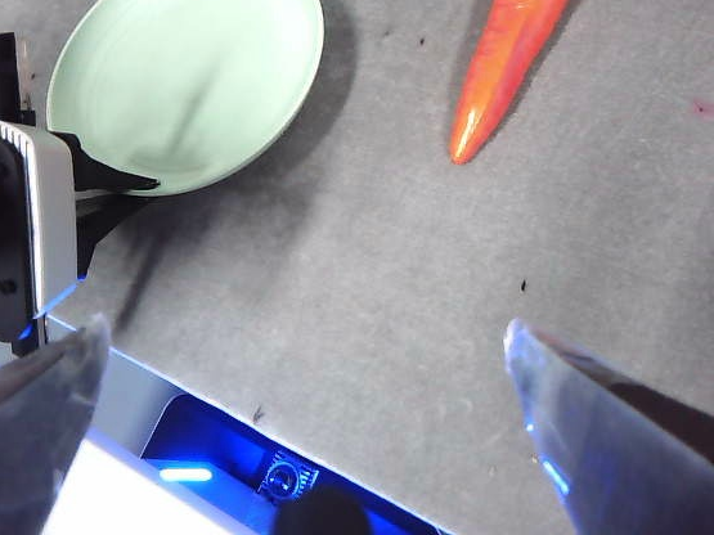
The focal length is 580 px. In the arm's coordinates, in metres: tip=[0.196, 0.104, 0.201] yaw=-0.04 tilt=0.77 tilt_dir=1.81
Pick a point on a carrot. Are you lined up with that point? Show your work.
Carrot: at (516, 35)
Spot straight below the gripper: (400, 401)
Gap right in the picture ≈ 0.074 m
Gap up in the picture ≈ 0.189 m
Picture right, in the arm's axes = (cos(yaw), sin(yaw)) = (cos(-0.04), sin(-0.04)) = (0.999, -0.040)
Picture up, in the arm's axes = (-sin(yaw), cos(yaw)) = (0.040, 0.999)
Move = gap right × picture right + gap up × picture up = 0.074 × (0.999, -0.040) + 0.189 × (0.040, 0.999) = (0.081, 0.186) m
Target = tip + move = (0.196, 0.104) + (0.081, 0.186) = (0.277, 0.290) m
Distance to move = √(0.081² + 0.186²) = 0.203 m
Lined up (within 0.02 m)? 0.203 ≥ 0.02, so no
